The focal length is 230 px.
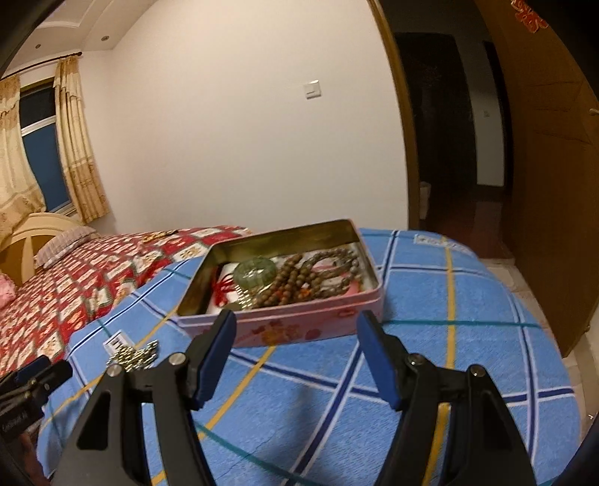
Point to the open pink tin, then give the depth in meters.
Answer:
(300,327), 0.189 meters

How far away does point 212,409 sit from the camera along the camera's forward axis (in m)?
0.147

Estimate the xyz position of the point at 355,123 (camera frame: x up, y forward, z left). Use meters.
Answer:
(0.687, 1.020, -0.328)

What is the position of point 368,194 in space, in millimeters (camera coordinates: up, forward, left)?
(336, 1200, -420)

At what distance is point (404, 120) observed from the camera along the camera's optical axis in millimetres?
912

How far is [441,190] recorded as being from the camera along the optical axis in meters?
2.211

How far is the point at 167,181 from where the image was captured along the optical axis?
1640 mm

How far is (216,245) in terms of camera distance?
31.4 centimetres

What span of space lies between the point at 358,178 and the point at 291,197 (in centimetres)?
42.1

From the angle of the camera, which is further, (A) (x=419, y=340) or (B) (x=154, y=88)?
(B) (x=154, y=88)

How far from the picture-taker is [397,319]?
7.55 inches

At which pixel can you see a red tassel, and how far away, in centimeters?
(221,290), 28.2 centimeters

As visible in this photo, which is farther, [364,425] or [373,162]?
[373,162]

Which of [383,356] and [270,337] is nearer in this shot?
[383,356]

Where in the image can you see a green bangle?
(255, 272)

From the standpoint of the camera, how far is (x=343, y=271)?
9.70 inches

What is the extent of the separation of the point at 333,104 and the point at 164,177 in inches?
56.70

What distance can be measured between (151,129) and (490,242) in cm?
280.9

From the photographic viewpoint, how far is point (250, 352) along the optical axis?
0.201m

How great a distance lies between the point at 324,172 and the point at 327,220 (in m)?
0.296
